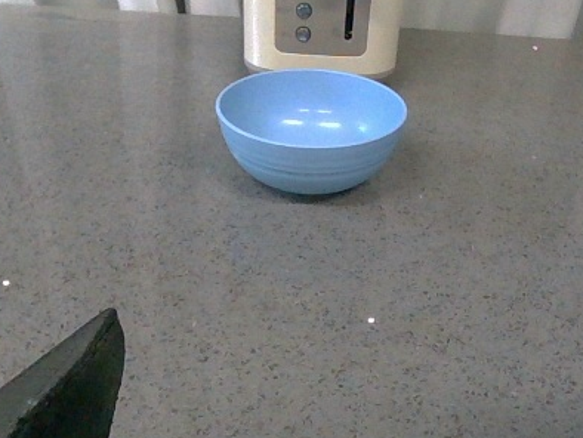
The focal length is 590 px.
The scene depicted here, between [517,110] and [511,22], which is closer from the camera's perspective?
[517,110]

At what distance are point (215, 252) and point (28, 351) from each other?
0.117m

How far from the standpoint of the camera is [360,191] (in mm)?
428

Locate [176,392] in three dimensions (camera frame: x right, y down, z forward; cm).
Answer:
(-5.2, 7.9, 27.2)

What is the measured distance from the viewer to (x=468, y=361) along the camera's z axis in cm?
29.3

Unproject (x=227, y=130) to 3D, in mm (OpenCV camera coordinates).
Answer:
(-43, -59, 395)

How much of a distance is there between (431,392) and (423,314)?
0.180 ft

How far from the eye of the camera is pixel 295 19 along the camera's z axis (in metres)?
0.537

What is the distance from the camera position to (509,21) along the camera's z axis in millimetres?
768

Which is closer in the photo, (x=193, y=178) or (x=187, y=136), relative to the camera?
(x=193, y=178)

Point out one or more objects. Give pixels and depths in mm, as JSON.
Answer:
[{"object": "blue bowl", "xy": [312, 130], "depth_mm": 497}]

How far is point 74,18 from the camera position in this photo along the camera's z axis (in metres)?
0.779

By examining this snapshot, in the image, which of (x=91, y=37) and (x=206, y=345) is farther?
(x=91, y=37)

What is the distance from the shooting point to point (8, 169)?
44.1 centimetres

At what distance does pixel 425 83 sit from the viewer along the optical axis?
2.032 ft

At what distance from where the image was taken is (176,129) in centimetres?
50.5

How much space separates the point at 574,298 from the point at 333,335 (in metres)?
0.145

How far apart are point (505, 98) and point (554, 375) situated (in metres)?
0.372
